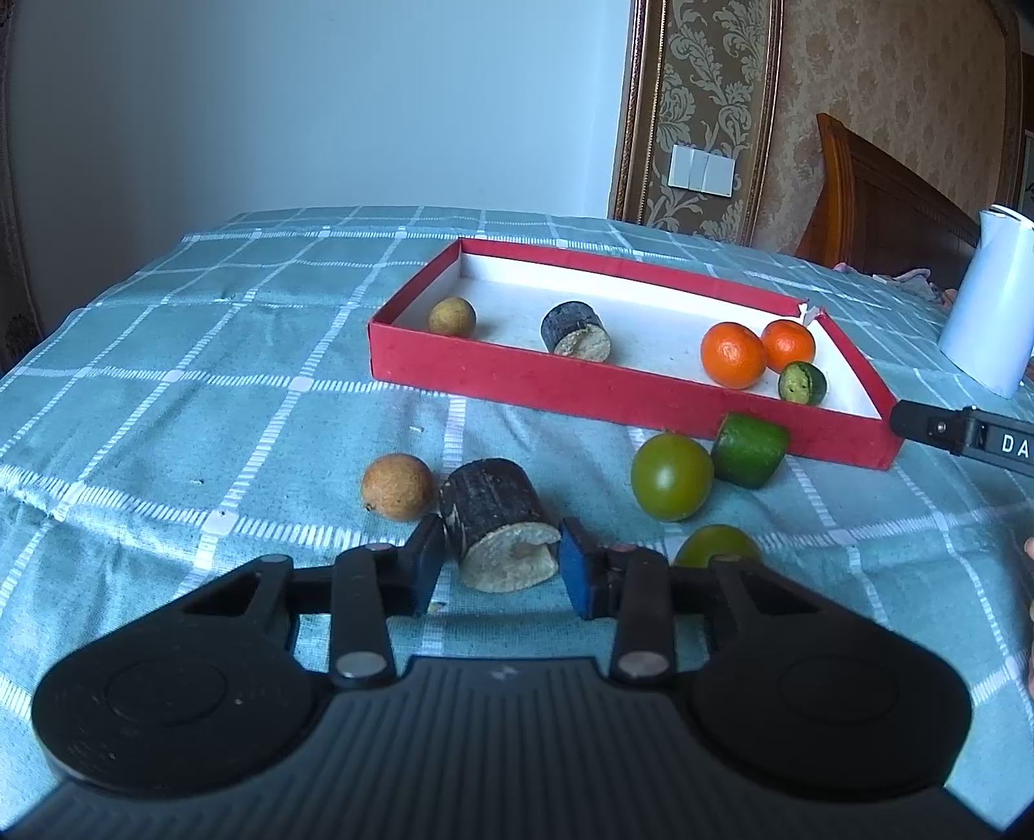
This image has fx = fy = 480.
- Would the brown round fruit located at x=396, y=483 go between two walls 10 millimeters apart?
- nope
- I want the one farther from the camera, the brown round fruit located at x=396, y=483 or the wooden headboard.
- the wooden headboard
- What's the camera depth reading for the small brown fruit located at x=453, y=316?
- 276 millimeters
